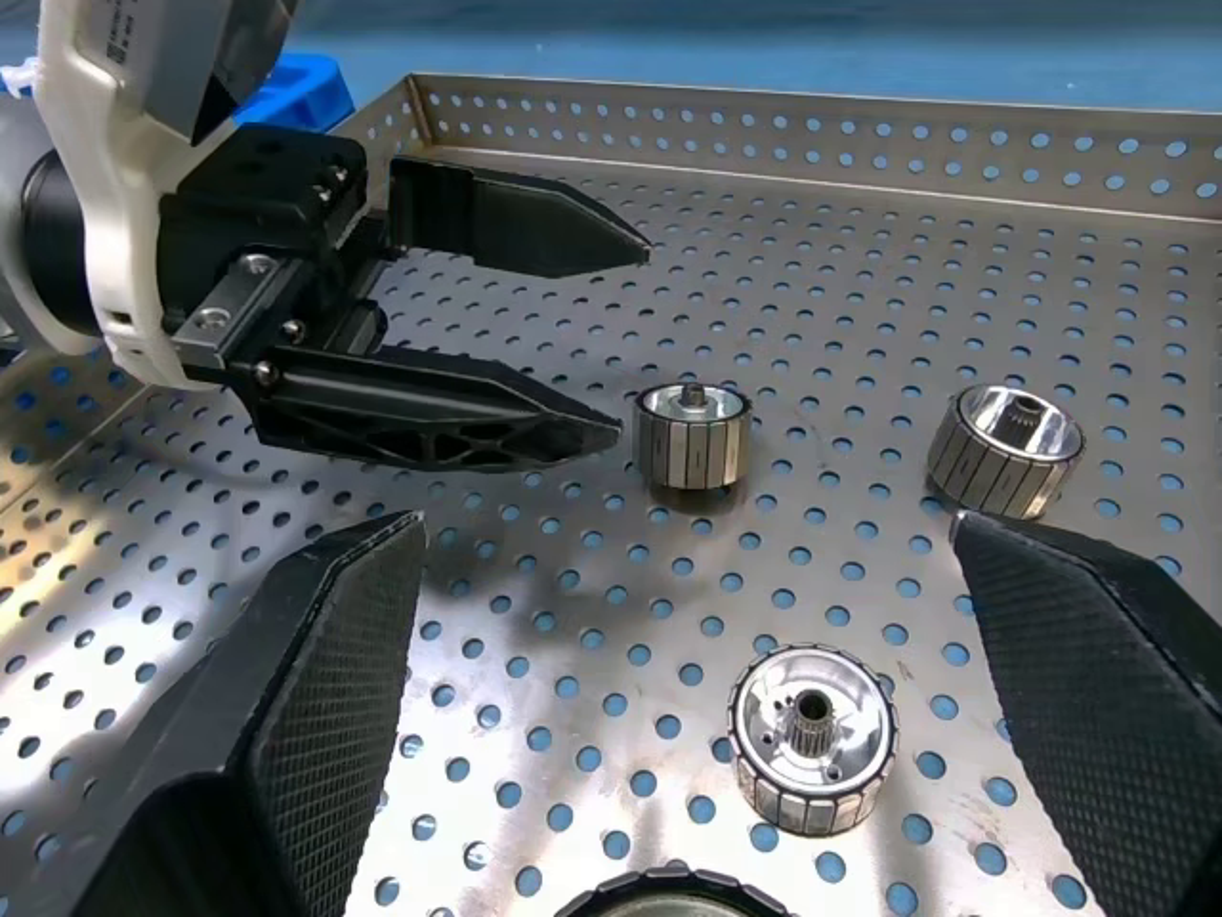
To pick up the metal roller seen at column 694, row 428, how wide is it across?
Width-wise, the metal roller seen at column 694, row 428 comes in at 1.3 in.
